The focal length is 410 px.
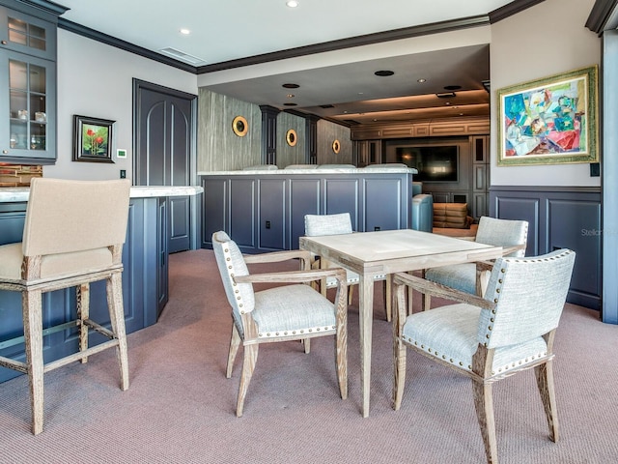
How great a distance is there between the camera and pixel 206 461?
4.79 feet

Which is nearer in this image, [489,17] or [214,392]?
[214,392]

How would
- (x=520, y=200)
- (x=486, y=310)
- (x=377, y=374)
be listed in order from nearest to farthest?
(x=486, y=310), (x=377, y=374), (x=520, y=200)

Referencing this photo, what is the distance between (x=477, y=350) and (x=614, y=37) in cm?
285

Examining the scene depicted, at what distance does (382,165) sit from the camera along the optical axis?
17.4 feet

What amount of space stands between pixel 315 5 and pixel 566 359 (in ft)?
12.0

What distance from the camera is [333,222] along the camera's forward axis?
2.97 meters

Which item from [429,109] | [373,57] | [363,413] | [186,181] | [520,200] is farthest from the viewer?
[429,109]

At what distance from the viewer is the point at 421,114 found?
10055 millimetres

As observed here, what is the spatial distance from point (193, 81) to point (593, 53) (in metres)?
5.08

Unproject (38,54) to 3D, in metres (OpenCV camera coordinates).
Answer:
(-2.64, -1.73, 3.96)

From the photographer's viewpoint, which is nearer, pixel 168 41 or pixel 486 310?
pixel 486 310

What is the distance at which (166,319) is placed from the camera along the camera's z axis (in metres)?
3.04

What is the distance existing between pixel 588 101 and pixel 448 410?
2.86 metres

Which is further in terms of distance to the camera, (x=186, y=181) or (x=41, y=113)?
(x=186, y=181)

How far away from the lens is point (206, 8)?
404 centimetres

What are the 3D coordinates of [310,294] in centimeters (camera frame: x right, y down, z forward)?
(1, 31, 204)

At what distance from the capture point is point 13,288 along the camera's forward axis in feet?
5.45

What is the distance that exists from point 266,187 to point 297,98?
215cm

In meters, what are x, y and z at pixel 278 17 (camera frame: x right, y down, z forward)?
(-0.32, -2.26, 4.28)

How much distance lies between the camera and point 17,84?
381cm

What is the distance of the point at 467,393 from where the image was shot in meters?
1.96

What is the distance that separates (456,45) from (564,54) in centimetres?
122
